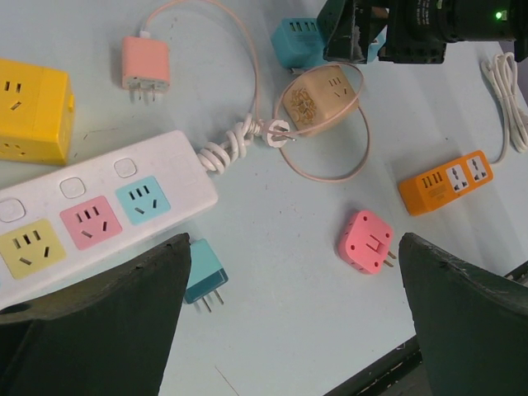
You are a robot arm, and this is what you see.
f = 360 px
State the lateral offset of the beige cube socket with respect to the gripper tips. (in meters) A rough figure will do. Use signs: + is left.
-0.03
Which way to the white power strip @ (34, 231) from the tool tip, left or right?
left
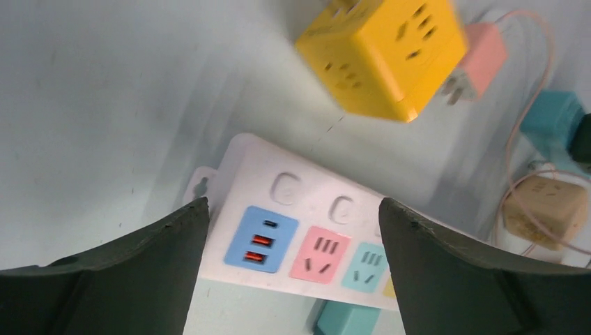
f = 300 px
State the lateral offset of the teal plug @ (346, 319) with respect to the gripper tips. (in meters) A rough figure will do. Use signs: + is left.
-0.04
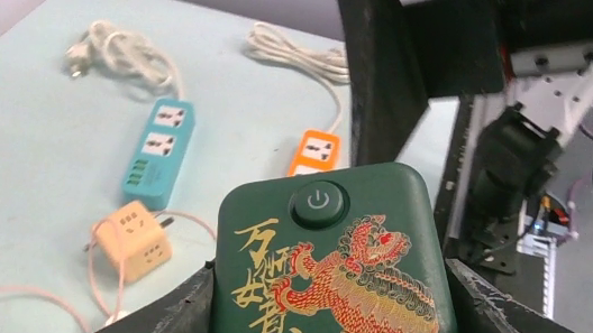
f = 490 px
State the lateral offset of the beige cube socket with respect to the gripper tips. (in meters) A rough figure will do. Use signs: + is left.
+0.20
